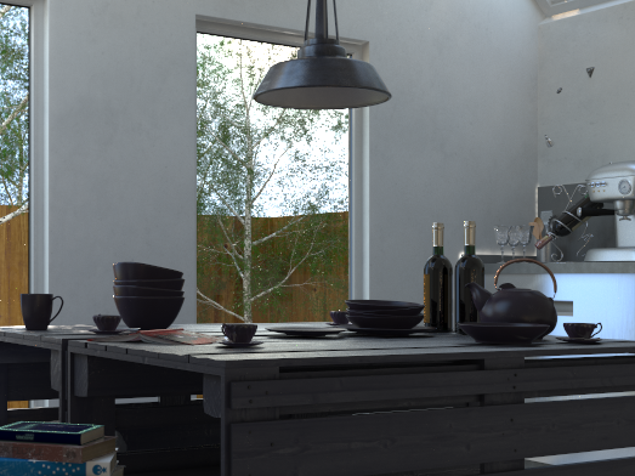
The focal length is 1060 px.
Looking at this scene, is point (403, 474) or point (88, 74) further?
point (88, 74)

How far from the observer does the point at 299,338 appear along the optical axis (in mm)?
2957

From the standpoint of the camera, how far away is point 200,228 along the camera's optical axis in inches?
188

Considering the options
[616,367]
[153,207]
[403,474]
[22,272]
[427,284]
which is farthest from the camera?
[153,207]

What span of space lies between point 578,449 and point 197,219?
252cm

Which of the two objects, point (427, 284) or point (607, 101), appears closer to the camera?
point (427, 284)

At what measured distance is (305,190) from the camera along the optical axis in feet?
16.8

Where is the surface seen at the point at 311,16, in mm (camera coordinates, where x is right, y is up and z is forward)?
(-26, 1044, 5089)

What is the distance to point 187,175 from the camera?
183 inches

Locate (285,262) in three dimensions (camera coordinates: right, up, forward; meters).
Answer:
(-0.16, -0.12, 5.04)

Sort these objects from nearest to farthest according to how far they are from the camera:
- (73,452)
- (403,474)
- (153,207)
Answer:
(73,452)
(403,474)
(153,207)

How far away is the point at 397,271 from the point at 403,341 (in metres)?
2.52

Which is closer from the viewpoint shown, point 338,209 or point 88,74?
point 88,74

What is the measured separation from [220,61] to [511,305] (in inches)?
92.3

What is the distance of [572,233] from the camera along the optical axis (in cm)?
536

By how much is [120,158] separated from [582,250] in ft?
8.37

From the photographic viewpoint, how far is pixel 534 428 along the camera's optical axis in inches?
99.1

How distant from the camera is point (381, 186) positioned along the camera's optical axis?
17.4ft

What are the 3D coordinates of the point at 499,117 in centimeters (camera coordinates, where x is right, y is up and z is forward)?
(96, 64, 581)

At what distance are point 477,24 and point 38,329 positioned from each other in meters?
3.39

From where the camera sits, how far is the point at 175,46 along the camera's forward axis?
15.2 feet

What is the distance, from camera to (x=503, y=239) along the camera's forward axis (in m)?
5.46

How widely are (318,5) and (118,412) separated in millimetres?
1416
